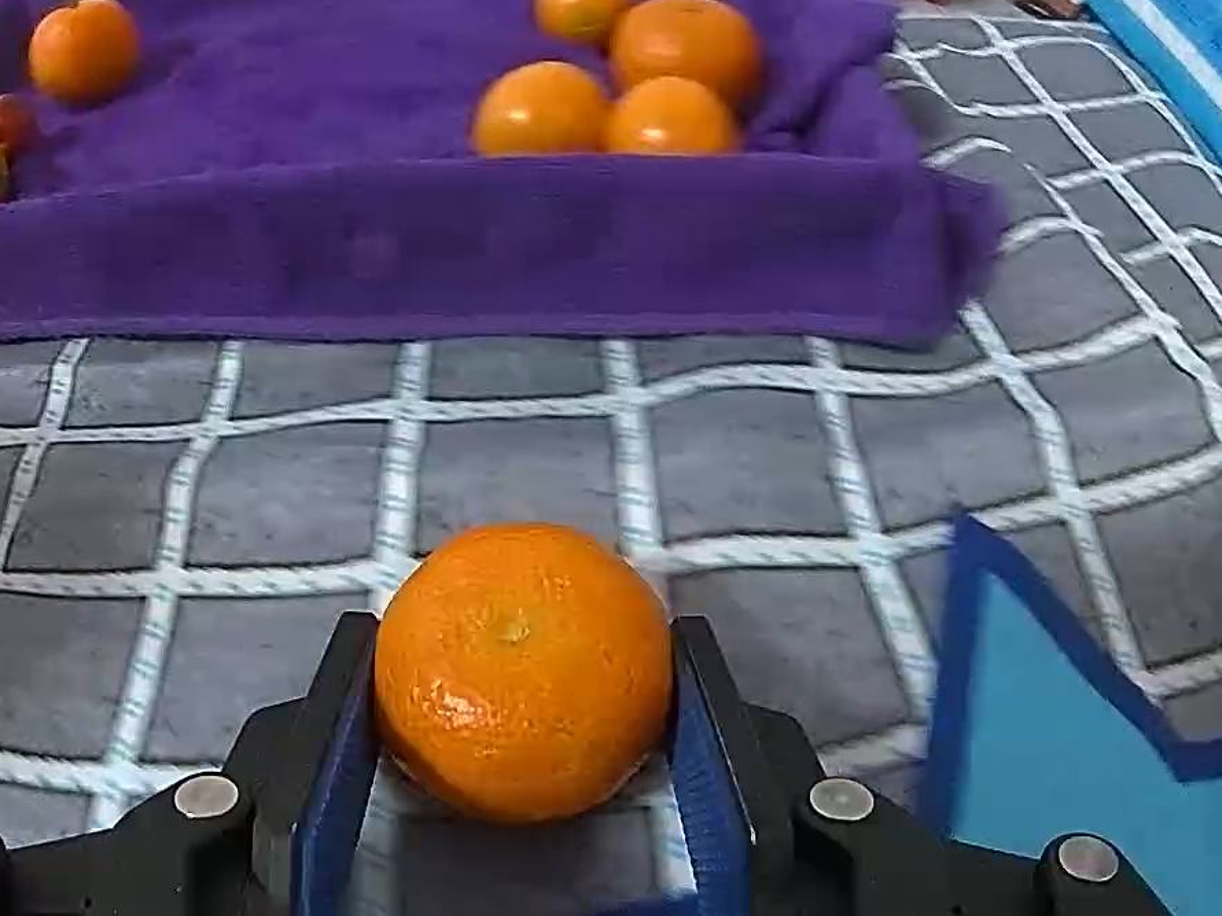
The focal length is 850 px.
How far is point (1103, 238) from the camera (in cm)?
17.9
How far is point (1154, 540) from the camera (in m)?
0.127
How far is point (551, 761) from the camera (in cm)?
9.5
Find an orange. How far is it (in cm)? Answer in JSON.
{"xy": [526, 673], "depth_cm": 9.7}
